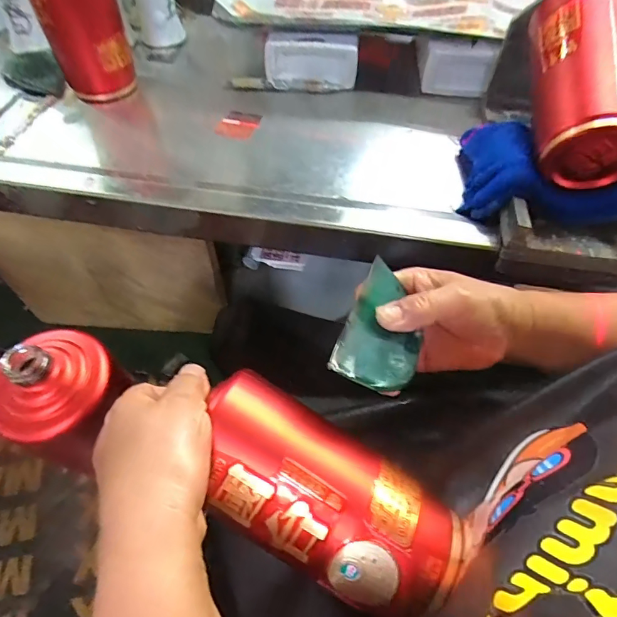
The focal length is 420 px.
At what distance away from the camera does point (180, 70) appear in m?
0.531

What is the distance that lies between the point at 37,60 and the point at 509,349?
0.584 m

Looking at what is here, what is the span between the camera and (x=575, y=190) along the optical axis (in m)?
0.354

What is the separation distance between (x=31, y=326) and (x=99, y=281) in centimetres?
52.3

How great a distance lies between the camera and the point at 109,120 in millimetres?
482

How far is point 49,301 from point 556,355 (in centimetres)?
101.7

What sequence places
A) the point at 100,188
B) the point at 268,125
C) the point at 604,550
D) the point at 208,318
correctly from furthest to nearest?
the point at 208,318 > the point at 268,125 > the point at 100,188 > the point at 604,550

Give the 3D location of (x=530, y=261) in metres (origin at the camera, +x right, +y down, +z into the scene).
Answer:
(0.180, -0.038, 0.345)

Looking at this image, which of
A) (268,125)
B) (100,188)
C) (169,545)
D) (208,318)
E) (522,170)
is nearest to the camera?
(169,545)

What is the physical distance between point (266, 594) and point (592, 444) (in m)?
0.259

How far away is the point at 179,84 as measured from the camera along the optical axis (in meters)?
0.515

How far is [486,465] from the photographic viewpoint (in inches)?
11.42

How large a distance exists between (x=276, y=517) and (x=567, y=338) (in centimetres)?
22.6

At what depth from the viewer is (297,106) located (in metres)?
0.485

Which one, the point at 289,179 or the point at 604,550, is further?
the point at 289,179

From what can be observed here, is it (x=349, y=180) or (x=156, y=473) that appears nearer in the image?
(x=156, y=473)

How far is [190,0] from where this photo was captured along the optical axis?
594 mm

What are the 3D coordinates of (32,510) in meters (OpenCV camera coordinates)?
(-0.257, 0.188, 0.394)

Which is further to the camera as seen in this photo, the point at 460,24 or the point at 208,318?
the point at 208,318

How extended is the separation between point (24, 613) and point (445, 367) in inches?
15.87

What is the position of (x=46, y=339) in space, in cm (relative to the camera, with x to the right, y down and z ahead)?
(-18.7, 2.2, 30.2)

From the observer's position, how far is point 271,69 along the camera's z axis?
0.488 meters

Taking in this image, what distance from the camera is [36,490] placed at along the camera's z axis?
1.317 ft
